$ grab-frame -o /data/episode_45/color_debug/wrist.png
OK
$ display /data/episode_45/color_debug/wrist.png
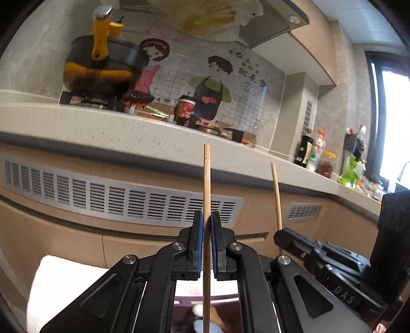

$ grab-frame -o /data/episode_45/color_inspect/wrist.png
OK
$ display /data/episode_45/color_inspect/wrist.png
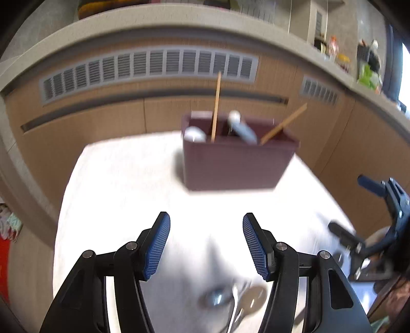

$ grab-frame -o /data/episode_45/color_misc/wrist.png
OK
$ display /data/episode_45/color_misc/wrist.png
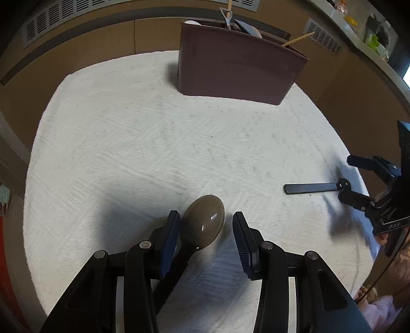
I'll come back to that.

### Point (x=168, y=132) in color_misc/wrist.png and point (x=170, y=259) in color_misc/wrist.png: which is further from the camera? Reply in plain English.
That would be point (x=168, y=132) in color_misc/wrist.png.

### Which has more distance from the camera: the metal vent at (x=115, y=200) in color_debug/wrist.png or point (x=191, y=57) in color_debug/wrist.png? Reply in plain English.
Point (x=191, y=57) in color_debug/wrist.png sits farther back.

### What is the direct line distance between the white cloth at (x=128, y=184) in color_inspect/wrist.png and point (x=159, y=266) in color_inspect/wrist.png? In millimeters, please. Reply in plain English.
Somewhere around 154 millimetres.

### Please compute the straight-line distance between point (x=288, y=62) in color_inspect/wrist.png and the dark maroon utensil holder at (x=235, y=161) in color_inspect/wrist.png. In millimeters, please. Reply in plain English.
393 millimetres or so.

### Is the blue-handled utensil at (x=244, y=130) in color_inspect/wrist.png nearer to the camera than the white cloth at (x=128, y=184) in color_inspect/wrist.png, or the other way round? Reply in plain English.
I'd say the blue-handled utensil.

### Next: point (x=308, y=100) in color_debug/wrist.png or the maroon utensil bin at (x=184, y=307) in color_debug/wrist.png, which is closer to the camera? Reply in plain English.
I'd say the maroon utensil bin at (x=184, y=307) in color_debug/wrist.png.

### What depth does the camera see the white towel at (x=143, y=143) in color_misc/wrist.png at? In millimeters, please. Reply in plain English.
153 millimetres, roughly.

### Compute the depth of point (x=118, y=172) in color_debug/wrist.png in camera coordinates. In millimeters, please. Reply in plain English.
Depth: 232 millimetres.

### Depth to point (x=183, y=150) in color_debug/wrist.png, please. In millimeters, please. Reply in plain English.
Roughly 237 millimetres.

